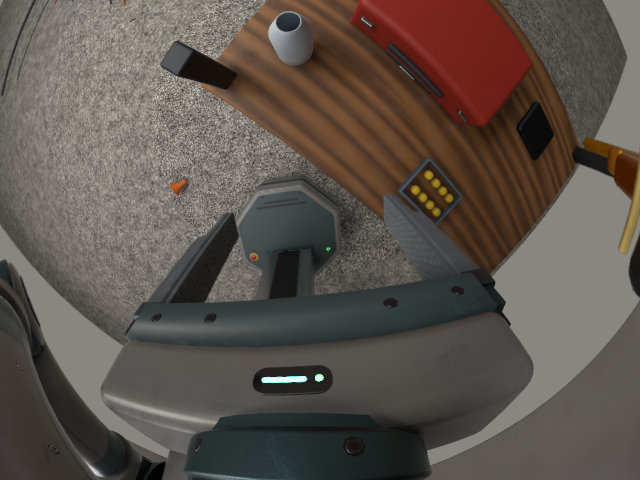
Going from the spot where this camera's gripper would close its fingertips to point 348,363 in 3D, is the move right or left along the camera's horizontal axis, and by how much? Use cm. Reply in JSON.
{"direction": "right", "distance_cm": 1.6}

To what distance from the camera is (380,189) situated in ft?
2.001

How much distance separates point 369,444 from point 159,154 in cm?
167.8

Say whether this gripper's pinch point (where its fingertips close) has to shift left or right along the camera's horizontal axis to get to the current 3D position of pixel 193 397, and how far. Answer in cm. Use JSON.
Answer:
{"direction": "left", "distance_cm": 2.2}

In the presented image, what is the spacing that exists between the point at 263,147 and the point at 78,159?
156.2 cm

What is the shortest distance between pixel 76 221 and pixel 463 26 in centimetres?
267.3

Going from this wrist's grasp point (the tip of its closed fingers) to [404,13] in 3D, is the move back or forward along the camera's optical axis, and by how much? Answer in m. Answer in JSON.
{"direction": "forward", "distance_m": 0.083}

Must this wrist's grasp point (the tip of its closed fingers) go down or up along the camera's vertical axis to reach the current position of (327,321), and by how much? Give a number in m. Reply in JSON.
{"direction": "down", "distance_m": 0.045}

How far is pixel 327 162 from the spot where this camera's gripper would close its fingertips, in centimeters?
40.5

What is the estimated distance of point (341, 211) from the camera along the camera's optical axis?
4.830 ft

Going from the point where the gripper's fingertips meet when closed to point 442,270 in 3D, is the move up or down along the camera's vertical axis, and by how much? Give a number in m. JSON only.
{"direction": "down", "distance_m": 0.035}

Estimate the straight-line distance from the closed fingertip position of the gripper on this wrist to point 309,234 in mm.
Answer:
1041

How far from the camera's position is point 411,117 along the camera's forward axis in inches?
20.61

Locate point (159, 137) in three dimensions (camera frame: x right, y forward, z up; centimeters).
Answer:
(-98.6, 119.4, 63.0)

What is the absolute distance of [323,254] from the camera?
4.277ft

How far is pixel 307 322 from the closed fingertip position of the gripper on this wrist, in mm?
145

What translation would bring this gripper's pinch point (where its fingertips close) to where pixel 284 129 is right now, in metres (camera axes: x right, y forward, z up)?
(-0.074, 0.327, 0.239)

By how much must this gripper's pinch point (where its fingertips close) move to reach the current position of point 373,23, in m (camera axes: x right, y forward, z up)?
(0.112, 0.125, 0.392)

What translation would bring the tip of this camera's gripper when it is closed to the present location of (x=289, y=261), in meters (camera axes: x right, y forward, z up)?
(-0.138, 0.968, -0.125)

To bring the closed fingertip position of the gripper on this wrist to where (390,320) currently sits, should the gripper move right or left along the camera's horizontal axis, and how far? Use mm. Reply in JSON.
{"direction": "right", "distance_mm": 30}
